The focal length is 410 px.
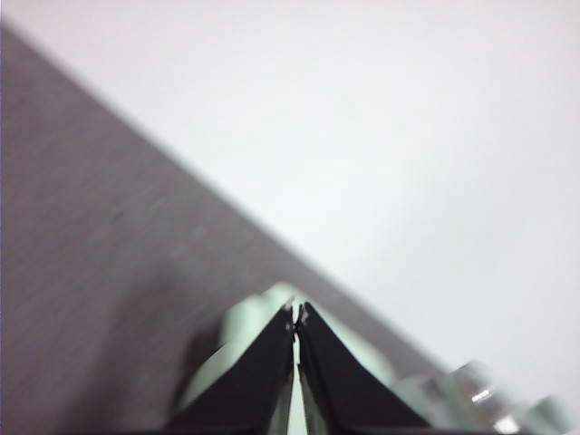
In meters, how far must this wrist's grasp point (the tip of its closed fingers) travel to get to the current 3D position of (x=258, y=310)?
0.220

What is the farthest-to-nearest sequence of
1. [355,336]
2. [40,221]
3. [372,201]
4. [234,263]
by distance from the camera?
1. [372,201]
2. [355,336]
3. [234,263]
4. [40,221]

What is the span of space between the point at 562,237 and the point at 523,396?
1.498 feet

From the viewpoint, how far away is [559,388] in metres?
1.067

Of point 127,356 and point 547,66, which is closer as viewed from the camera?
point 127,356

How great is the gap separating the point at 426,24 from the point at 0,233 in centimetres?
65.0

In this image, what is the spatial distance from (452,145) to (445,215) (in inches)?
5.52

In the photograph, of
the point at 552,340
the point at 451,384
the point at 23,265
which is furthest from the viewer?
the point at 552,340

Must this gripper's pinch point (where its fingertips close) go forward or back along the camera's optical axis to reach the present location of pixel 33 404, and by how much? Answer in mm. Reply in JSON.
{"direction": "forward", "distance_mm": 114}

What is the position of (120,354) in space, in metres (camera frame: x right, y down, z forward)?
(-0.132, 0.103, 0.310)

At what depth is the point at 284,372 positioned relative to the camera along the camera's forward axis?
0.092 metres

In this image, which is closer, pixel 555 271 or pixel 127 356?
pixel 127 356

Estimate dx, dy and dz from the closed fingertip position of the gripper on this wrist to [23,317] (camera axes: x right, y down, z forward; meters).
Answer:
(-0.182, 0.037, 0.151)

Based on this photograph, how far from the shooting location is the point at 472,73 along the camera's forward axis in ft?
2.331

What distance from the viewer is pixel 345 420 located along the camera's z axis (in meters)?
0.068

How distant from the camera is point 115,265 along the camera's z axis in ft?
1.254

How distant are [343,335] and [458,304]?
583mm

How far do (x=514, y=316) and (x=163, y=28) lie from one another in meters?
0.923

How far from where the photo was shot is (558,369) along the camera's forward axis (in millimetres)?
1037

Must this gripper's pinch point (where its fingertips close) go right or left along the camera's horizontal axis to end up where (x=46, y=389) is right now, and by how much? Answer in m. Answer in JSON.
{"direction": "left", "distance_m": 0.152}

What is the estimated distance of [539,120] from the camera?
0.759 metres

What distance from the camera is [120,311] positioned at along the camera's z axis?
13.54 inches

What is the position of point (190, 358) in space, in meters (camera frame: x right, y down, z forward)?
(-0.093, 0.123, 0.362)

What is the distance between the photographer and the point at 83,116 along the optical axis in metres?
0.575

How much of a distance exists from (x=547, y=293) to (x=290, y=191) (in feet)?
2.097

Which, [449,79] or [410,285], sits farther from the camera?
[410,285]

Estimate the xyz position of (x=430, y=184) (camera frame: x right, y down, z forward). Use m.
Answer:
(0.253, -0.064, 0.784)
